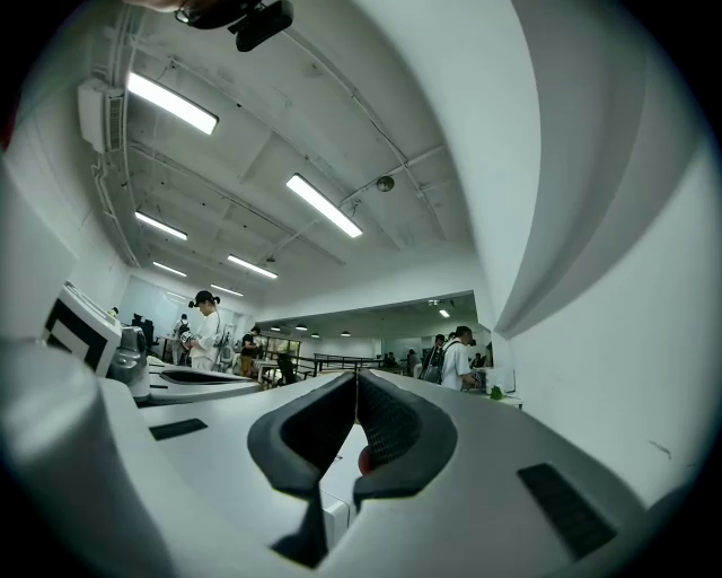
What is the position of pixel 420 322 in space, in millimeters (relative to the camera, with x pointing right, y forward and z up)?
(1780, 4864, -1078)

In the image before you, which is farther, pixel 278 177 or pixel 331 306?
pixel 331 306

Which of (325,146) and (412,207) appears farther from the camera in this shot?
(412,207)

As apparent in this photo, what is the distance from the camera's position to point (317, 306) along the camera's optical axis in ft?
13.943

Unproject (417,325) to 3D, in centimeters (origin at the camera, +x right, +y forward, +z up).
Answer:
(170.7, 484.8, -117.5)

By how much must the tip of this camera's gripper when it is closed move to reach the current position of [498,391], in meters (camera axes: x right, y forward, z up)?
(1.234, 1.026, -0.884)

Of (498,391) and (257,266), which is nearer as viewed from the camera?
(498,391)

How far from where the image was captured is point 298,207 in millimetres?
2624

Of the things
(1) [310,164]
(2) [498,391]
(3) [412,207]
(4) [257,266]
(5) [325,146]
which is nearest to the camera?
(2) [498,391]

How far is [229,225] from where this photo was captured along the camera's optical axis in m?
3.172

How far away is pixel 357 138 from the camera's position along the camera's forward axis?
59.15 inches

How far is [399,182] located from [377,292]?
1.982 metres

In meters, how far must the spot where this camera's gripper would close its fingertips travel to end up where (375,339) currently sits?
5.022

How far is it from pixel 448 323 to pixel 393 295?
2950 mm

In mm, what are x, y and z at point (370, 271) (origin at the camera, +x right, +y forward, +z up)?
(212, 3531, 305)

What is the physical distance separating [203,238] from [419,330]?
6672mm

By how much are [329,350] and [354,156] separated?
16.917 ft

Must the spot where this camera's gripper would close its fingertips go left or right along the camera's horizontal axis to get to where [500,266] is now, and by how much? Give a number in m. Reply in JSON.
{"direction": "right", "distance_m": 0.824}

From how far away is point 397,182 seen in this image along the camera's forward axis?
6.194 ft

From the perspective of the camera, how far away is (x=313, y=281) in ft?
15.325

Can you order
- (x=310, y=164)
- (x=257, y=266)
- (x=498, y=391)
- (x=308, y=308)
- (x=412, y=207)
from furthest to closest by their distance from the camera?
(x=308, y=308), (x=257, y=266), (x=412, y=207), (x=310, y=164), (x=498, y=391)

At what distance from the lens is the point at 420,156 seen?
1.403 metres

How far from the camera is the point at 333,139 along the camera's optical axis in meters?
1.524

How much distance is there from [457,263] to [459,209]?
83.4cm

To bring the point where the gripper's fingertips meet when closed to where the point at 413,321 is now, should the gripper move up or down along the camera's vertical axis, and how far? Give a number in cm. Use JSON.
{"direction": "down", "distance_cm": 98.6}

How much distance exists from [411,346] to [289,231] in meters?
4.538

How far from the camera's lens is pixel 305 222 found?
2.977m
